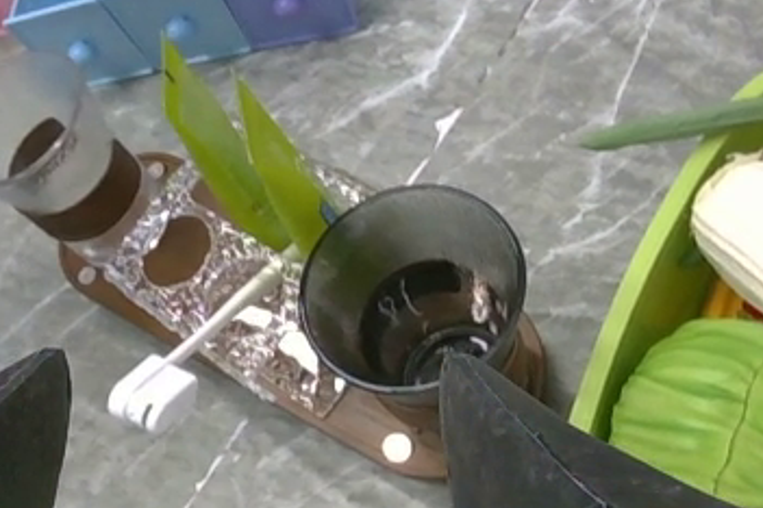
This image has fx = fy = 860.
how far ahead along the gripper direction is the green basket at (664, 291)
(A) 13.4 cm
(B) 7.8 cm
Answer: A
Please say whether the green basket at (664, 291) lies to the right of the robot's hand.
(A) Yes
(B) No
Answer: A
